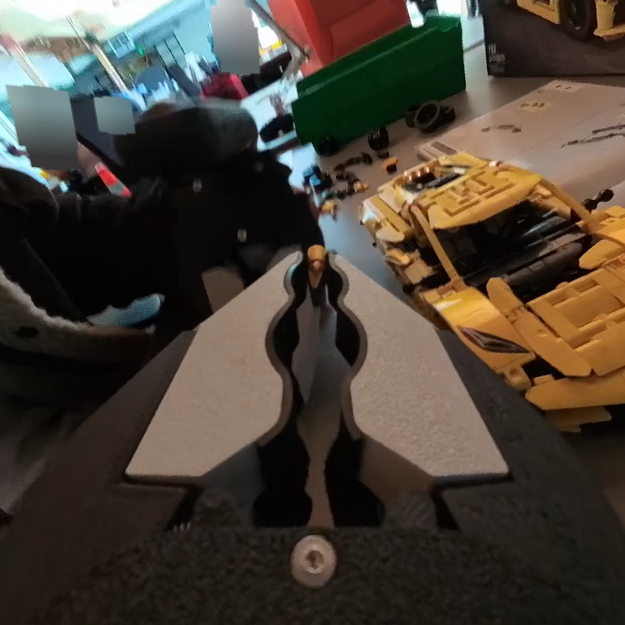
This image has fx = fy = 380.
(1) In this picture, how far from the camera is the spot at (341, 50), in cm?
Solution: 104
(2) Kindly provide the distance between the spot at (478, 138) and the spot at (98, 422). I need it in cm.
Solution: 49
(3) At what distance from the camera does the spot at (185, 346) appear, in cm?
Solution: 9
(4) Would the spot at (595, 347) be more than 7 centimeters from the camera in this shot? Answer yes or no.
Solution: yes
